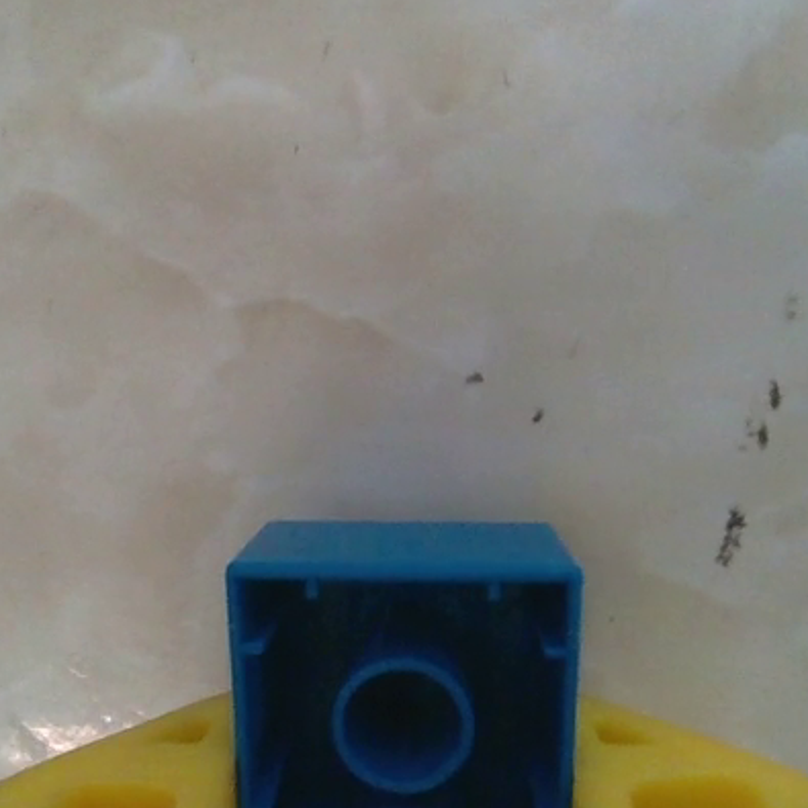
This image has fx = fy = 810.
I want to know the distance between the gripper fingertips and the blue lego at (x=406, y=655). (in inches) Tell me briefly. About 1.1 inches.
